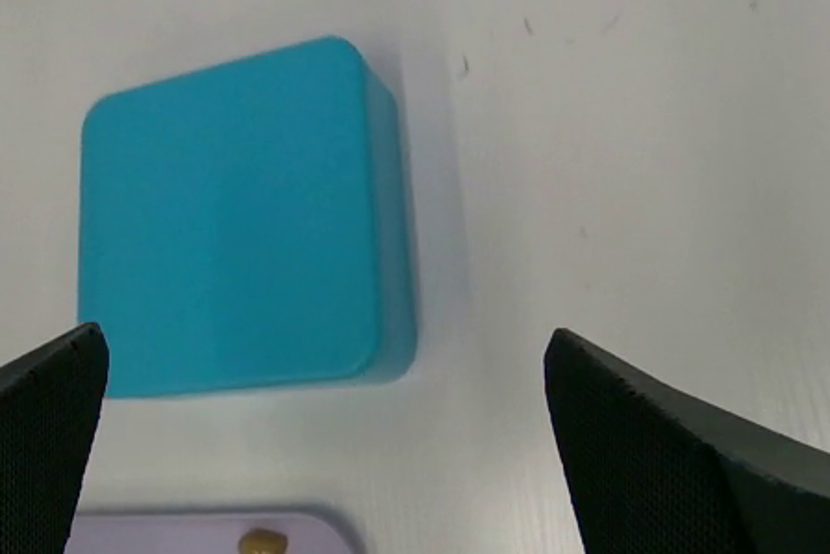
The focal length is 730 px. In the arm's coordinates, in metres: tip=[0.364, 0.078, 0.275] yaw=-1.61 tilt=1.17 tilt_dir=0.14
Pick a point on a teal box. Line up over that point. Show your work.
Teal box: at (245, 262)
Spot straight below the gripper: (522, 413)
Error right in the picture ~ -0.125 m
Error up in the picture ~ 0.075 m
Picture right, in the arm's axes = (cos(yaw), sin(yaw)) = (cos(-1.61), sin(-1.61)) = (-0.039, -0.999)
Picture up, in the arm's axes = (-sin(yaw), cos(yaw)) = (0.999, -0.039)
Move = error right * picture right + error up * picture up = -0.125 * (-0.039, -0.999) + 0.075 * (0.999, -0.039) = (0.080, 0.122) m
Goal = tip + move = (0.364, 0.078) + (0.080, 0.122) = (0.444, 0.200) m
Distance to move = sqrt(0.080**2 + 0.122**2) = 0.146 m
Lined up to begin with (within 0.02 m)? 0.146 >= 0.02, so no
